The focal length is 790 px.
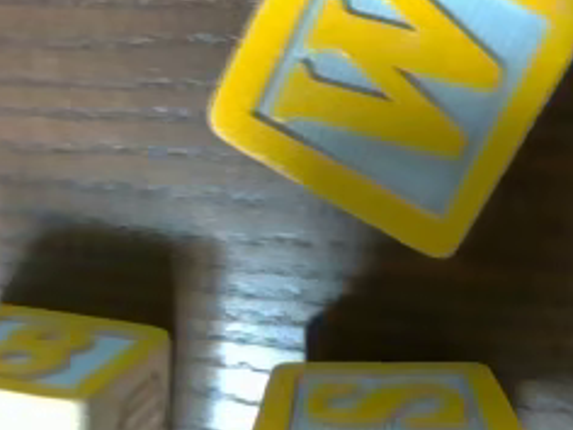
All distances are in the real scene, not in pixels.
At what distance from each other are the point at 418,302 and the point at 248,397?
30mm

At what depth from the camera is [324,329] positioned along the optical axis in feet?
0.381

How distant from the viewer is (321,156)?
0.082 meters

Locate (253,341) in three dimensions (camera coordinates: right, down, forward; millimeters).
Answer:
(-5, 19, 119)

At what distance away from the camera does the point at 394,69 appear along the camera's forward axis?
3.12 inches

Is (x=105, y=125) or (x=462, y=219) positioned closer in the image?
(x=462, y=219)

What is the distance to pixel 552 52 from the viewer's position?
0.248 ft

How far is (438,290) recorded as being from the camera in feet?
0.365

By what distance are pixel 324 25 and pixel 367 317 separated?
0.160 ft

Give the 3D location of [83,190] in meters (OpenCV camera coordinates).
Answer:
(-0.030, -0.004, 0.122)

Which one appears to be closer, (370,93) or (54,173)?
(370,93)

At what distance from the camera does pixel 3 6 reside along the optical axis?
120 mm

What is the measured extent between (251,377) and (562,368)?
0.046 metres

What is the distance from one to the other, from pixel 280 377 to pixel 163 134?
0.040 meters

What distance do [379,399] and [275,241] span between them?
0.031 metres

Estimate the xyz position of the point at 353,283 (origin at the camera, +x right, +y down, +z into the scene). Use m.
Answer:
(0.010, 0.010, 0.114)

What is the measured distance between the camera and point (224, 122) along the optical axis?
0.083 metres

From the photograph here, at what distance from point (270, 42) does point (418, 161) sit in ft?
0.064

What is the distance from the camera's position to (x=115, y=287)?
123mm

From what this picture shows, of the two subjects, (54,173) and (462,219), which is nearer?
(462,219)

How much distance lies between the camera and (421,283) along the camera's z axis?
4.40 inches
